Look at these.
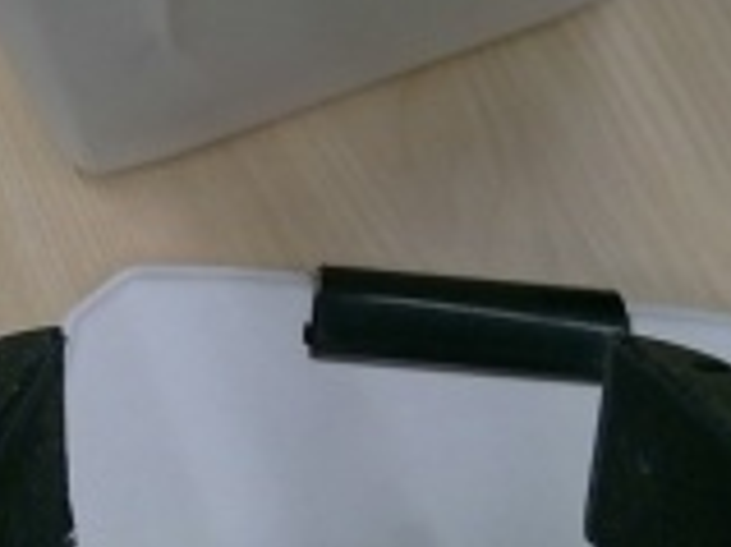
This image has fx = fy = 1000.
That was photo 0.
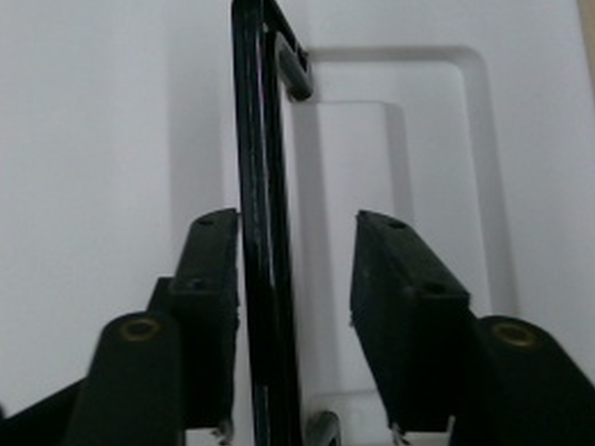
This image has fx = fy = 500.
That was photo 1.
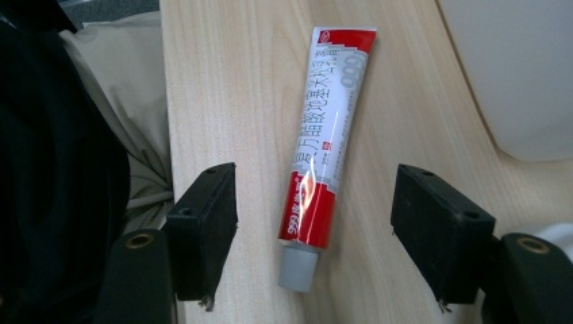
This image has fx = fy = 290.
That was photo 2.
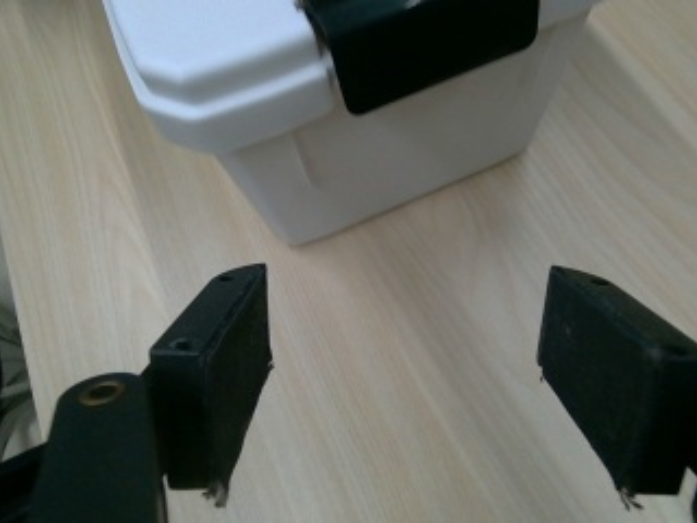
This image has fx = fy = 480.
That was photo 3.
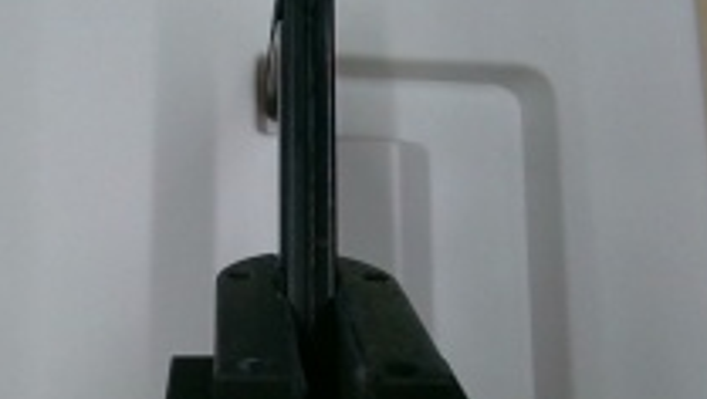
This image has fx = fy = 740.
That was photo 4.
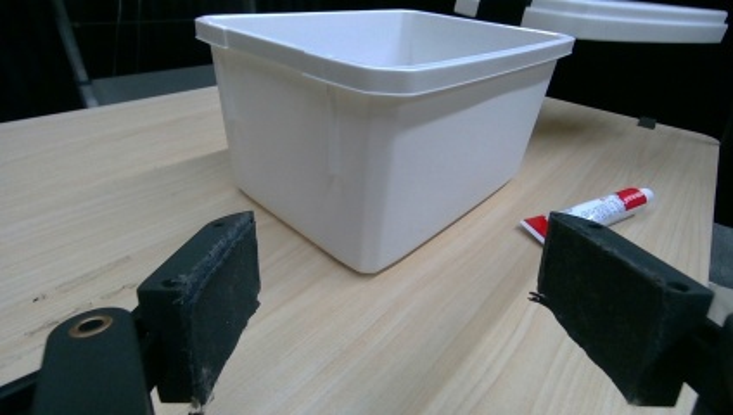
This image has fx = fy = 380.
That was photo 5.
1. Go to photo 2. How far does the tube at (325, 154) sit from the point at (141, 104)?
I get 8.2 inches.
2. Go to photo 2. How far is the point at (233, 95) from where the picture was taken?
I'd estimate 6.4 inches.
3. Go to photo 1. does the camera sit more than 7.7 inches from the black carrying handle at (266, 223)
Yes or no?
no
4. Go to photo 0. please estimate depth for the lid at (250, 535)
7.9 inches or so.
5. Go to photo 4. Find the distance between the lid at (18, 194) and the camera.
About 4.3 inches from the camera.
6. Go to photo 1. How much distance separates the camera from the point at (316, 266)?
Maybe 5.3 inches.
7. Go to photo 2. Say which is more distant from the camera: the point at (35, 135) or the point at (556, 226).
The more distant is the point at (35, 135).
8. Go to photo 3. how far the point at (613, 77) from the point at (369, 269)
Around 7.6 inches, point to point.
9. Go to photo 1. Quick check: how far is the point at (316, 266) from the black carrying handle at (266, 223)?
Around 2.0 inches.
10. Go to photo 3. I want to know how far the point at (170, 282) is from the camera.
Maybe 10.7 inches.
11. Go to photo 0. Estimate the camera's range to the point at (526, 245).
About 10.1 inches from the camera.
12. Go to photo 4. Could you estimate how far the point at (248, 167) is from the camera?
That's 4.8 inches.
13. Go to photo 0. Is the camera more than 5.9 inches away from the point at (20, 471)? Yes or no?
no
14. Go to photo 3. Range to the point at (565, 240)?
10.0 inches.
